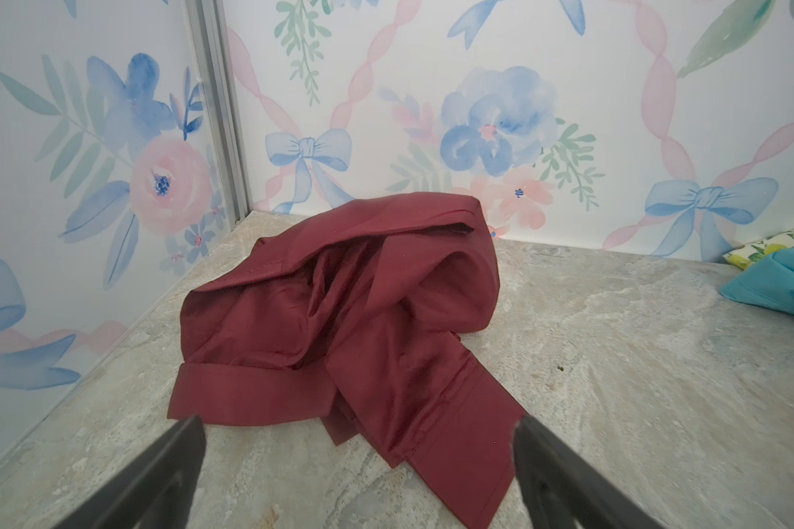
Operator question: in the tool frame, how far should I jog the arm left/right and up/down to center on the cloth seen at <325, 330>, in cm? left 2 / down 7
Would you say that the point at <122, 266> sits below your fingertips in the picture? no
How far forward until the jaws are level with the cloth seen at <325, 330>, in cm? 13
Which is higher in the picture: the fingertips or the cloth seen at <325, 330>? the cloth seen at <325, 330>
